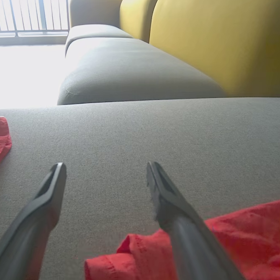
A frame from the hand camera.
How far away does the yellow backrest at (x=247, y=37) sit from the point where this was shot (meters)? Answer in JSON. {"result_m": 0.676}
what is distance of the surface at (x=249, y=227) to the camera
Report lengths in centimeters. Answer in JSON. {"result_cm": 19.6}
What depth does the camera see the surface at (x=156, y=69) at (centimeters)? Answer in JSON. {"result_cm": 75.6}
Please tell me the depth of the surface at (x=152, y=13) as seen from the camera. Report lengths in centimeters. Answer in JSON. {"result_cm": 140.6}
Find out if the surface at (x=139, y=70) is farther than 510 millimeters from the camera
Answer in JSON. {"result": true}
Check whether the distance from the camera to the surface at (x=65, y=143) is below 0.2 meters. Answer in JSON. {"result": false}
